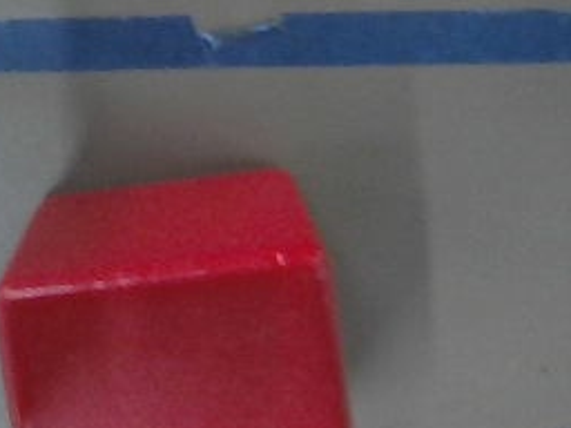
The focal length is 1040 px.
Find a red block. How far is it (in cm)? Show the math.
Position in the image: (170, 344)
Edge pixels: (10, 401), (340, 362)
Size in the image = √((340 - 10)² + (401 - 362)²) = 332 px
Real size ≈ 4.8 cm
Depth = focal length · real size / size in the image = 1040 · 4.8 / 332 = 15.0 cm
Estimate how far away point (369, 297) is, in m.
0.20
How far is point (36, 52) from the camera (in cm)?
19.1
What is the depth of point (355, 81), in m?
0.19
